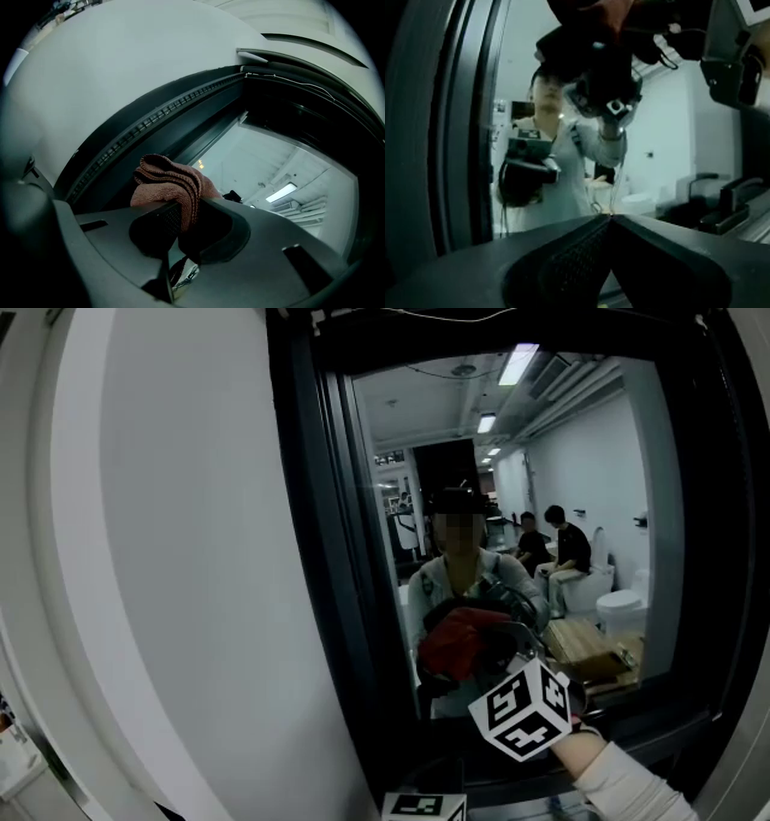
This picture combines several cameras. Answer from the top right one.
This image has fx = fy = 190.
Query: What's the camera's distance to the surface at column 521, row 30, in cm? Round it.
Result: Roughly 223cm.
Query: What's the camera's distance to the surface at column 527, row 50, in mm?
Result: Depth: 2679mm.
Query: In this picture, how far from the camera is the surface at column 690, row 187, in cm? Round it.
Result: Maybe 30cm.
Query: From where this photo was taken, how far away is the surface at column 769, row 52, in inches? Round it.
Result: Around 3in.
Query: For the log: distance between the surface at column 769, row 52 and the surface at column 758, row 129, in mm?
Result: Straight line: 488mm.
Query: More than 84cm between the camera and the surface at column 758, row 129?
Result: no
